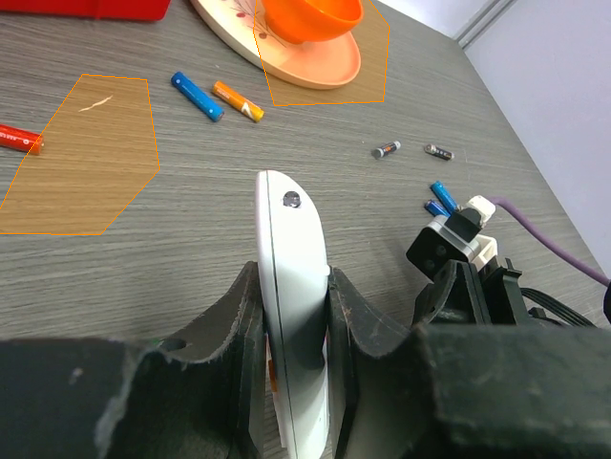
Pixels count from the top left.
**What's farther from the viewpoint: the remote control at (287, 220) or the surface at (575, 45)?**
surface at (575, 45)

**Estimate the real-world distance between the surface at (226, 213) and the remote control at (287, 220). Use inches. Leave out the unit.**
5.7

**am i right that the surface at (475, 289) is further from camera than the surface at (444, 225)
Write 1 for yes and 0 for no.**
0

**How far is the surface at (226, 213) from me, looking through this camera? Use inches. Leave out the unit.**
9.5

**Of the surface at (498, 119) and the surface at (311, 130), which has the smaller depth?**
surface at (311, 130)

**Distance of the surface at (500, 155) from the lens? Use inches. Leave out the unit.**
22.3

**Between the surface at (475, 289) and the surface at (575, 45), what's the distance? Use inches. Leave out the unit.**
24.8

